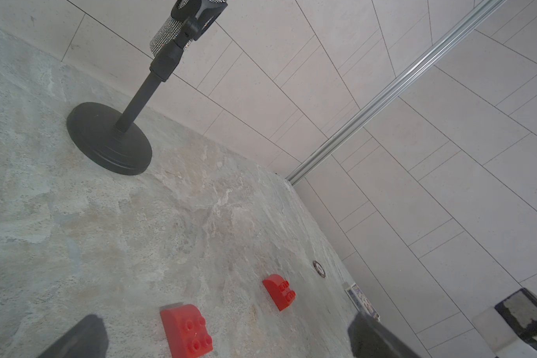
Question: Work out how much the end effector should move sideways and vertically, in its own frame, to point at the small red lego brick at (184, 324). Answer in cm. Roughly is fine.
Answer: To center the small red lego brick at (184, 324) on the tool axis, the gripper moves 4 cm left and 13 cm down.

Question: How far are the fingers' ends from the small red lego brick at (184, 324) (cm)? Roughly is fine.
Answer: The small red lego brick at (184, 324) sits 16 cm from the gripper's fingertips.

